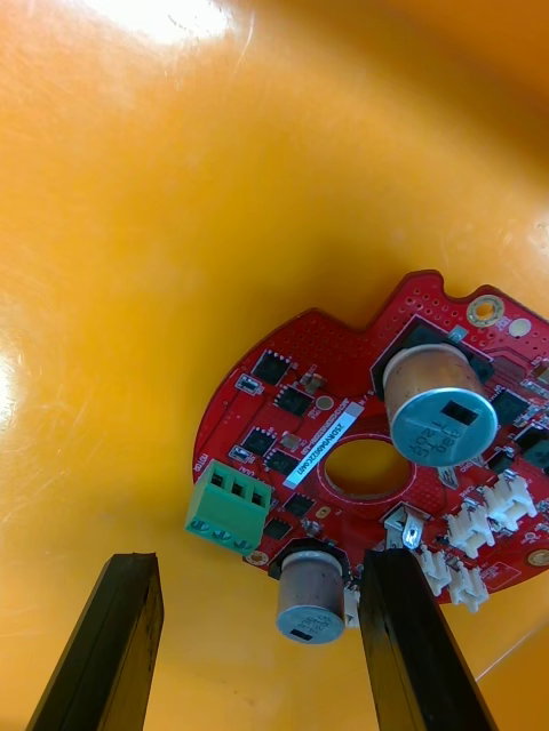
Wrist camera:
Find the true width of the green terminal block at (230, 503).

1.7 cm

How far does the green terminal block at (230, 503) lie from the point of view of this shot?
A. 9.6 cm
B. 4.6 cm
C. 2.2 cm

A. 9.6 cm

